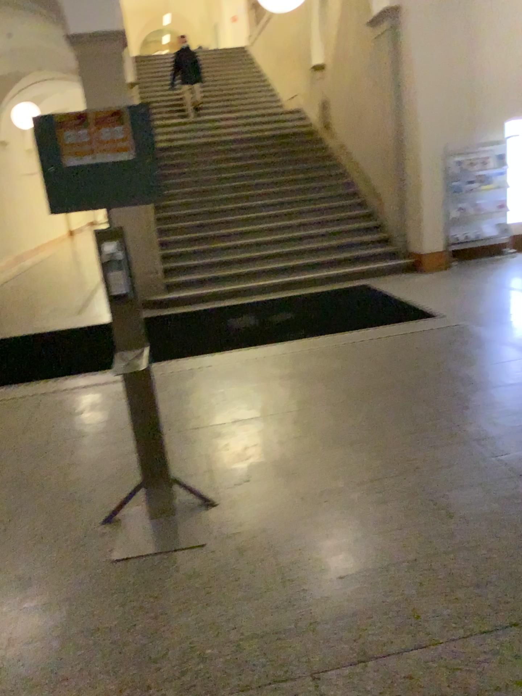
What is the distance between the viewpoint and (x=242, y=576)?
2.20 meters

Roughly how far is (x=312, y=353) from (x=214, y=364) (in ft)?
2.65

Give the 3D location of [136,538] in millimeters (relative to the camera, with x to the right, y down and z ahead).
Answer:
(-538, 861, 2504)

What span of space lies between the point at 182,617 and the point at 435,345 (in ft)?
10.4

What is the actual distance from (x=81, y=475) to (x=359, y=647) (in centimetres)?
185

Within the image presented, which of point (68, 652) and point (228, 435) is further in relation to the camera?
point (228, 435)

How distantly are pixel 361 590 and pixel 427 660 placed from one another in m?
0.35

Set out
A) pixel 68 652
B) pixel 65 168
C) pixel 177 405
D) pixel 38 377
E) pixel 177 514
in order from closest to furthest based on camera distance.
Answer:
pixel 68 652 < pixel 65 168 < pixel 177 514 < pixel 177 405 < pixel 38 377

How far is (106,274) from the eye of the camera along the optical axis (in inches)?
92.4

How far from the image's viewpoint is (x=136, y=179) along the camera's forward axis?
246 cm

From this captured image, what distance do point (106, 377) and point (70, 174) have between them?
8.20 feet

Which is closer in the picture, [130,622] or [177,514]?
[130,622]

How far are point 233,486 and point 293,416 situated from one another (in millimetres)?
845

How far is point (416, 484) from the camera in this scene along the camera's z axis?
2680mm

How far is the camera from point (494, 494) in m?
2.52

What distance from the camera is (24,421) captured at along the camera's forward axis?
398cm

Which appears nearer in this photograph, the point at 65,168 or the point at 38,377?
the point at 65,168

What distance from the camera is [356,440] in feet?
10.4

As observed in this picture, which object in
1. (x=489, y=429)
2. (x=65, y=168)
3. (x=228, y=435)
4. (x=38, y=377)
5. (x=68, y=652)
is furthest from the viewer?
(x=38, y=377)

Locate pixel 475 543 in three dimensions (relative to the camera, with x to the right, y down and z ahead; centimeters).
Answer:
(83, 78, 222)

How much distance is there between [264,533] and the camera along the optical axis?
2.45m

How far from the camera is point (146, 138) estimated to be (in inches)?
97.3

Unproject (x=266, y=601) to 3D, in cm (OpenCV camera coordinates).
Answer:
(2, 93, 206)
